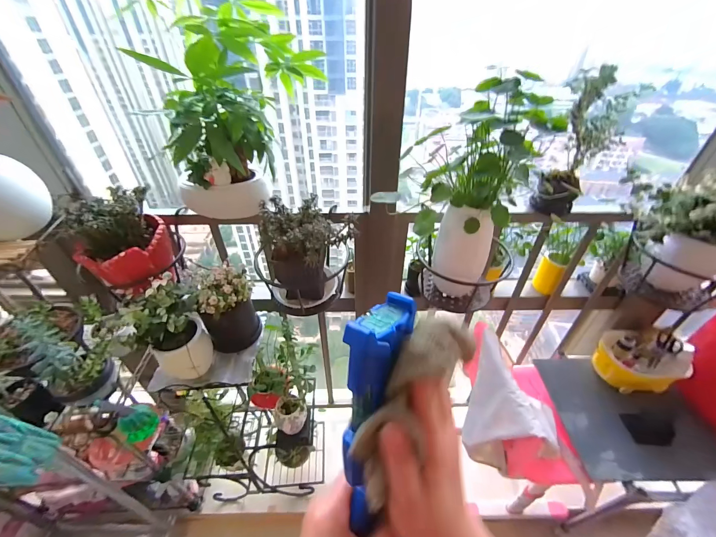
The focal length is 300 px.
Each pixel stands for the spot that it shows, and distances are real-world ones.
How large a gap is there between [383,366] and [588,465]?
6.695 ft

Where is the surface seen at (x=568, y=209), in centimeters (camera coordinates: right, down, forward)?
(56.0, -15.7, 81.0)

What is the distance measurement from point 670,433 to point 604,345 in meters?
0.288

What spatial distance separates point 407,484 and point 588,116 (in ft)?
2.718

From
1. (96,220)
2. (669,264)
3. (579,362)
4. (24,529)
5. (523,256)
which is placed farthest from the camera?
(579,362)

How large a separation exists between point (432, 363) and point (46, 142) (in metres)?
1.121

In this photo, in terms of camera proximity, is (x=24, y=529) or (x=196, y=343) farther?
(x=24, y=529)

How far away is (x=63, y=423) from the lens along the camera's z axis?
1174 millimetres

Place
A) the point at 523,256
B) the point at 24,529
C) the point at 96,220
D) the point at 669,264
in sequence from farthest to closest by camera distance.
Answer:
the point at 24,529
the point at 523,256
the point at 669,264
the point at 96,220

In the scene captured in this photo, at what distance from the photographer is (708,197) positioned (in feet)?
2.057

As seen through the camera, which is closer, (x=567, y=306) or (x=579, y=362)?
(x=567, y=306)

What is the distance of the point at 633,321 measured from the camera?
3.758 ft

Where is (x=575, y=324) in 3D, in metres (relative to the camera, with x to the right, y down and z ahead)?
(0.819, 0.211, 1.141)

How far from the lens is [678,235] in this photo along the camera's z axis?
0.664 meters

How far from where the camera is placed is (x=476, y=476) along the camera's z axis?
47.22 inches

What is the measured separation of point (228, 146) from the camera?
0.592 meters

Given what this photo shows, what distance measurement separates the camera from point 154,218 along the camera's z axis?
709 mm

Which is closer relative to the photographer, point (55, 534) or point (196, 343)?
point (196, 343)

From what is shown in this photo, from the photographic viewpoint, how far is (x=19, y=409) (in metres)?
0.715

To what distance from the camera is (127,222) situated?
0.647 m

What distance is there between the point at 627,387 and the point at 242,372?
121.8 cm

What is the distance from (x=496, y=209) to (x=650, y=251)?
50.5 cm

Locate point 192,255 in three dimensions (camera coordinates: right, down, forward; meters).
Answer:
(-0.531, -0.040, 0.974)
